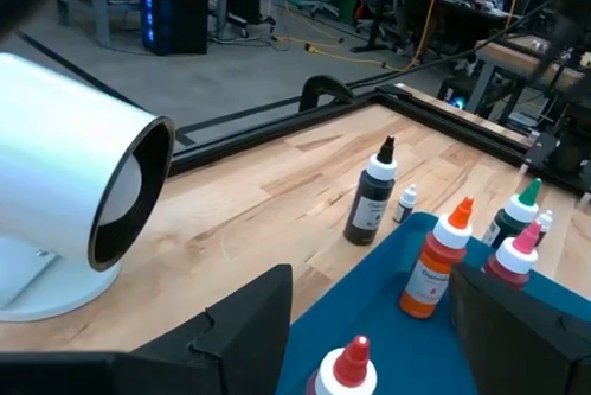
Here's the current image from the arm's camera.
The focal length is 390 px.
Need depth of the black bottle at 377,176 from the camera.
36.3 centimeters.

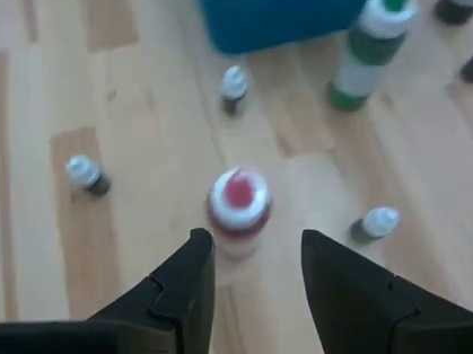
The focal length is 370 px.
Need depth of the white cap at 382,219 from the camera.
22.7 centimeters.

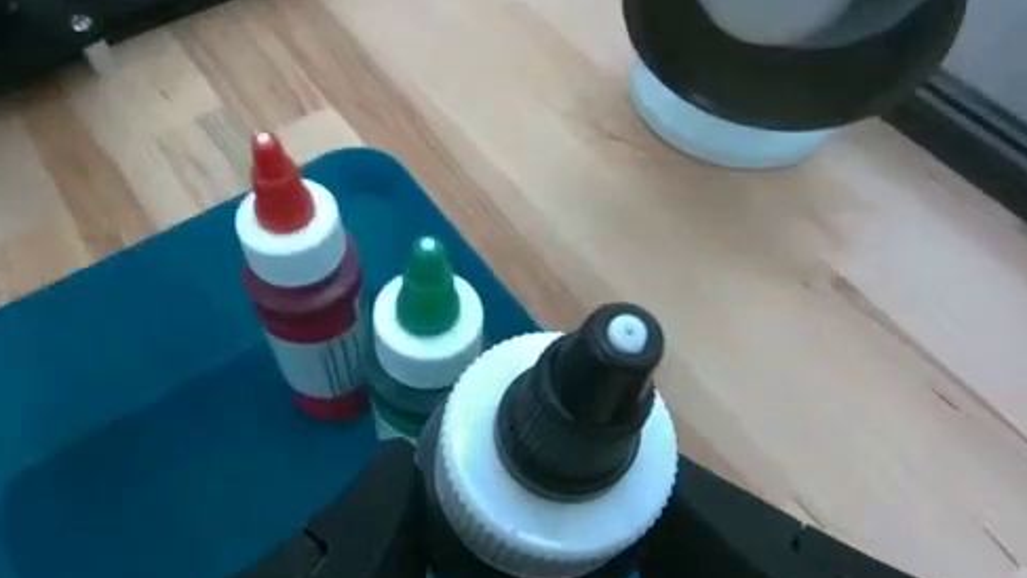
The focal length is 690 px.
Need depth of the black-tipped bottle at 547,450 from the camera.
7.5 centimeters.

